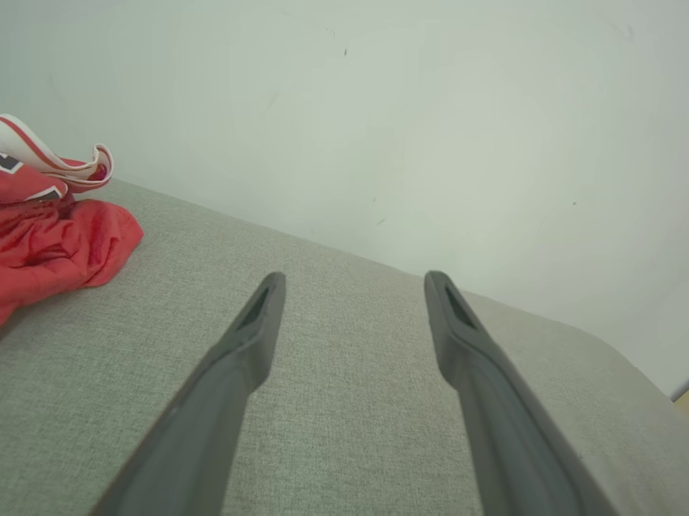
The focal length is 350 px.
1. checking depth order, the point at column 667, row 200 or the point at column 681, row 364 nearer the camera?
the point at column 667, row 200
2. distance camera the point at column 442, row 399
approximately 28.1 cm
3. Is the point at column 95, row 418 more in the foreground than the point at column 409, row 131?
yes
